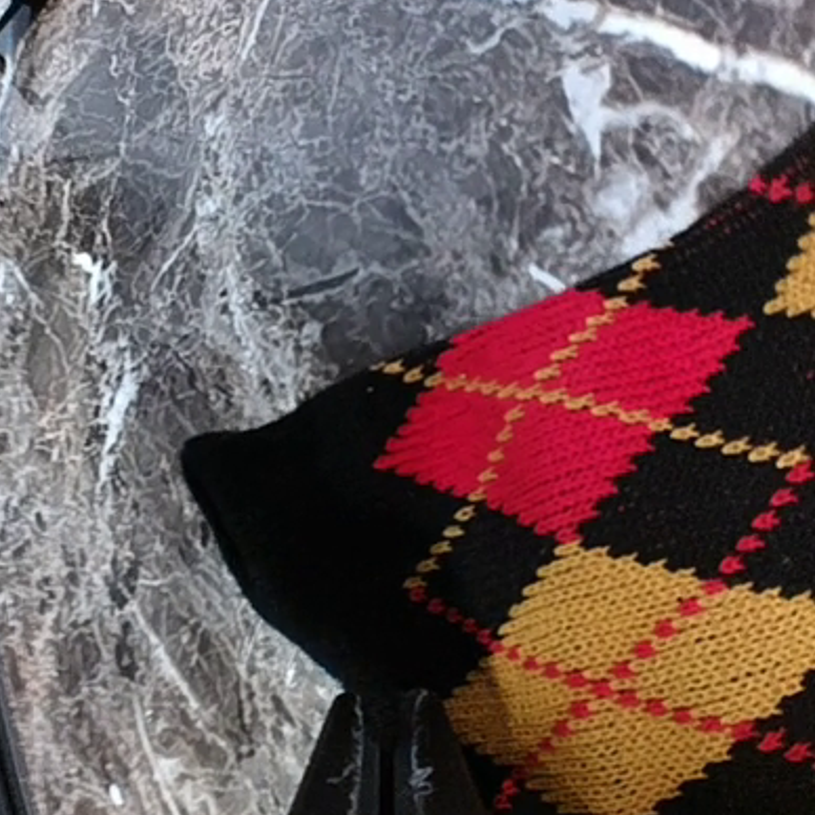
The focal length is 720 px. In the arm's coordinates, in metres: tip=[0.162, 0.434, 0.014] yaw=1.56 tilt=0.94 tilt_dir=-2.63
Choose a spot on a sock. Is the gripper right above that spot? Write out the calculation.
Sock: pixel (721, 549)
Spot straight below the gripper: (411, 719)
Gap right in the picture ≈ 0.047 m
Gap up in the picture ≈ 0.023 m
Picture right, in the arm's axes = (cos(yaw), sin(yaw)) = (cos(1.56), sin(1.56)) = (0.011, 1.000)
Picture up, in the arm's axes = (-sin(yaw), cos(yaw)) = (-1.000, 0.011)
Move = gap right · picture right + gap up · picture up = 0.047 · (0.011, 1.000) + 0.023 · (-1.000, 0.011) = (-0.022, 0.047) m
New position = tip + move = (0.162, 0.434) + (-0.022, 0.047) = (0.140, 0.481) m
Distance to move = √((-0.022)² + 0.047²) = 0.052 m
Lined up (within 0.02 m)? 0.052 ≥ 0.02, so no
